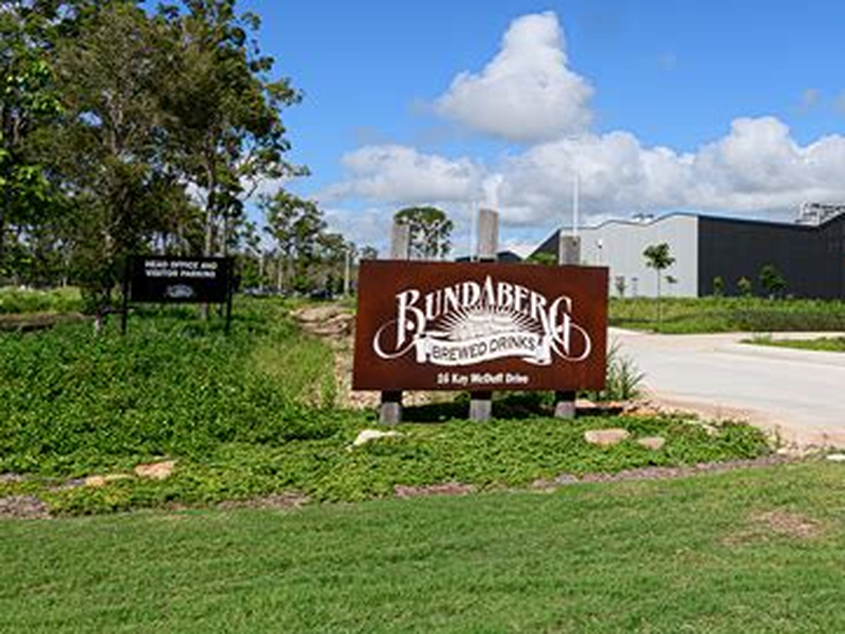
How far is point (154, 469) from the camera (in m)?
6.506
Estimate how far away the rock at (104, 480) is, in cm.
622.3
